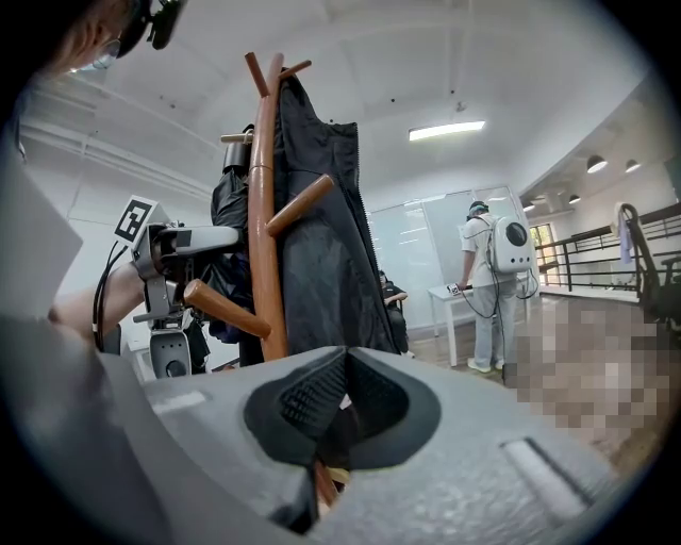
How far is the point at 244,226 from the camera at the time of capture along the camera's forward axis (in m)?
0.183

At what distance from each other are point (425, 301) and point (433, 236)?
1.279 meters

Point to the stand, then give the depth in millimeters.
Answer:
(266, 213), 178 millimeters

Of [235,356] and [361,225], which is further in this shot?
[235,356]

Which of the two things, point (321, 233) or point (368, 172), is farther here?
point (368, 172)

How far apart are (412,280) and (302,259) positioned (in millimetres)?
3148

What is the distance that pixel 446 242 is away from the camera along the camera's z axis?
2.798 metres

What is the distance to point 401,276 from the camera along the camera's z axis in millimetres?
3082

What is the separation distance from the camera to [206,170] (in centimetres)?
208.5

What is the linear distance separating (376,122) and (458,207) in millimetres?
2230

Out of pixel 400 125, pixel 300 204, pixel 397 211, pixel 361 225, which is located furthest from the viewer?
pixel 397 211

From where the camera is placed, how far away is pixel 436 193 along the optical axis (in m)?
2.879

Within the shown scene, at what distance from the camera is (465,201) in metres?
2.656

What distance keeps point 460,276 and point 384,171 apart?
8.913 feet

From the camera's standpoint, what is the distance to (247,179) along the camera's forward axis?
0.189 meters

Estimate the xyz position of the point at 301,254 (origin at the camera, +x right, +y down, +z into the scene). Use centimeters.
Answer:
(-4.7, -1.6, 17.9)

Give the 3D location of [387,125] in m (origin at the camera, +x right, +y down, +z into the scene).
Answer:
(0.800, -2.576, 2.250)

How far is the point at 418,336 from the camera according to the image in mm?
2384
